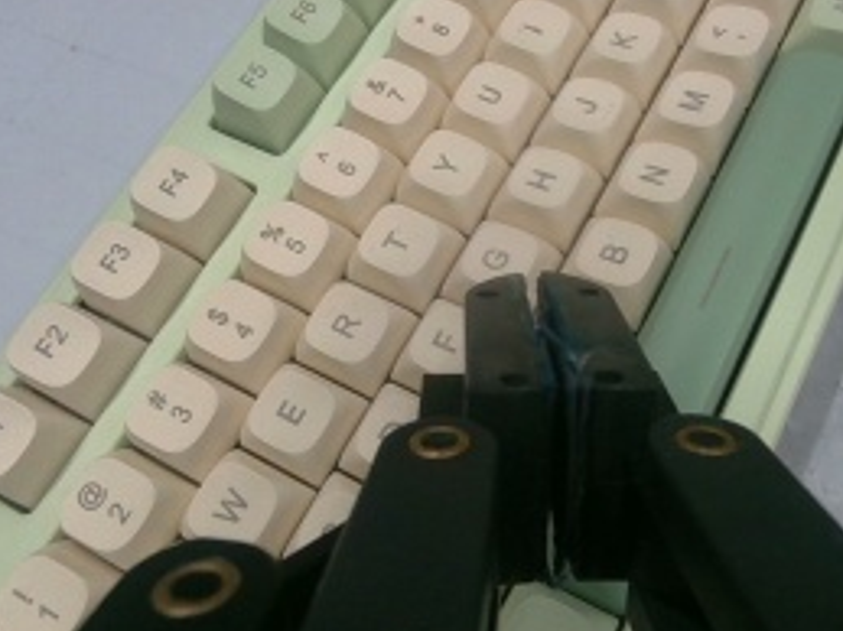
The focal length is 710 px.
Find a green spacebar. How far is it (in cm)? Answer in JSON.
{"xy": [737, 245], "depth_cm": 12.7}
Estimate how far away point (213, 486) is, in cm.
12.1
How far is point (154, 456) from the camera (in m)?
0.127
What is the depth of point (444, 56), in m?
0.146
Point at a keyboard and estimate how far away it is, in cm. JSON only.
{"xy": [424, 144], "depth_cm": 14.0}
